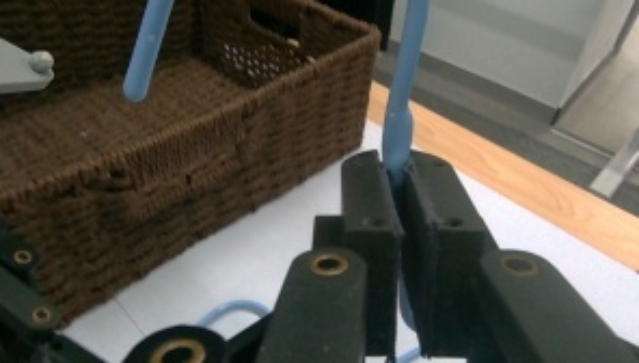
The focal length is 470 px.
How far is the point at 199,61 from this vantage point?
559 mm

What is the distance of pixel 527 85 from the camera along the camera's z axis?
1.658 metres

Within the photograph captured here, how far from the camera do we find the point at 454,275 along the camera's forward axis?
77 mm

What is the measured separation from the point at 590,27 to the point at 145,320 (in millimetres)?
1615

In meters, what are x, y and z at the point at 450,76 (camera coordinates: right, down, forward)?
(0.520, -0.416, 1.823)

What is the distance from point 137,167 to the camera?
27.3 centimetres

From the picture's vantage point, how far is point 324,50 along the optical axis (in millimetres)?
434

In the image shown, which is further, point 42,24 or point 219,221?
point 42,24

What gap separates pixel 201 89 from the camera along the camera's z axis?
1.690ft

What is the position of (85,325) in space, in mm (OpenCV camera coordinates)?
(-147, 91, 308)

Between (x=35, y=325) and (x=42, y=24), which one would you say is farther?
(x=42, y=24)

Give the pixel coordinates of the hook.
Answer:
[404,48]

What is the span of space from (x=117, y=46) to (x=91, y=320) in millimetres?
306

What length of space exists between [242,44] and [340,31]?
0.148 metres

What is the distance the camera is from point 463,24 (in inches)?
66.19

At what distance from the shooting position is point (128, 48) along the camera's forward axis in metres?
0.512

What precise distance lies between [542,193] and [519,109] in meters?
1.401
